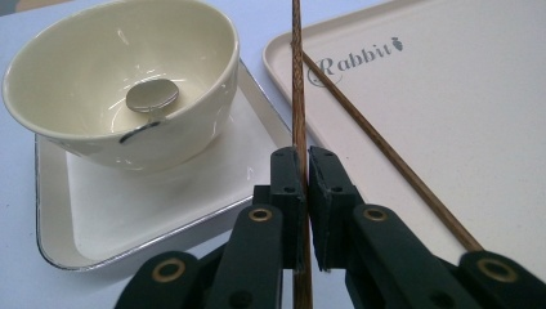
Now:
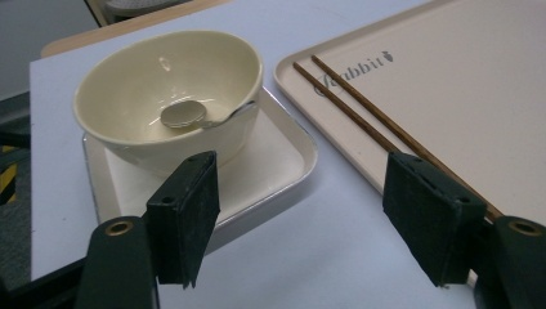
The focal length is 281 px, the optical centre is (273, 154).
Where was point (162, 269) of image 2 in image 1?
on the gripper
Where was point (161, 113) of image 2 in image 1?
[126, 94]
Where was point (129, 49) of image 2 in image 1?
[84, 14]
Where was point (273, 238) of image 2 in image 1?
hidden
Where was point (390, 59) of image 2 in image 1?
[400, 48]
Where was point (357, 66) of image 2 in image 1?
[360, 52]
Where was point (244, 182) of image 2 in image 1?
[210, 182]
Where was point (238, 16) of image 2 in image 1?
out of view
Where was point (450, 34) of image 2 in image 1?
[474, 21]
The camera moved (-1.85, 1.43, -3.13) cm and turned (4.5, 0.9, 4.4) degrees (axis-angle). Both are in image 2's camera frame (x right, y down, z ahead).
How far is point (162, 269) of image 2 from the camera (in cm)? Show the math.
Same point in image 1: it moves with the camera, so can't triangulate
Estimated depth: about 7.0 cm
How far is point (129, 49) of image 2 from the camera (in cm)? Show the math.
Same point in image 1: (84, 14)
Lens distortion: small
Without the rotation = (84, 14) rotated by (-4.5, -0.9, -4.4) degrees = (75, 54)
Shift in x = 75 - 129 = -54 px
Pixels from centre = 75 - 273 = -198 px
Depth = (focal length * move right - pixels from centre * move ahead) / shift = (281 * (-1.85) - (-198) * (-3.13)) / (-54) = (-519.85 - 619.74) / (-54) = -1139.59 / (-54) = 21.1 cm
